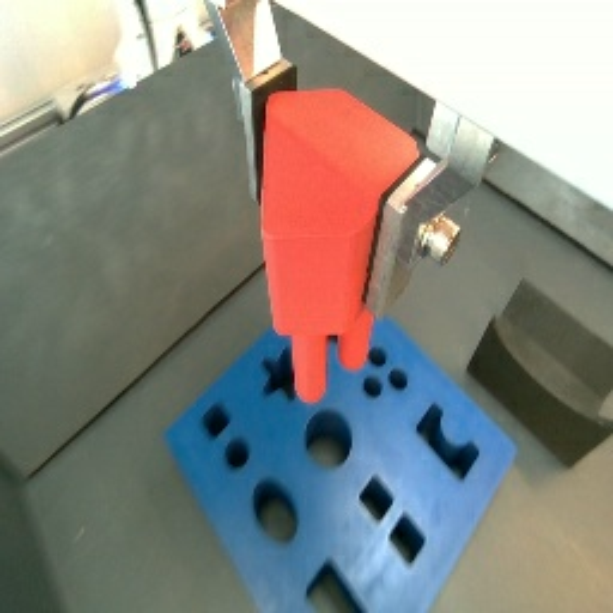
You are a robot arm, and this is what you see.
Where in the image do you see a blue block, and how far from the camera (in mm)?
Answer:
(362, 470), 319 mm
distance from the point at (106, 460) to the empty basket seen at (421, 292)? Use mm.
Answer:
Not in this picture
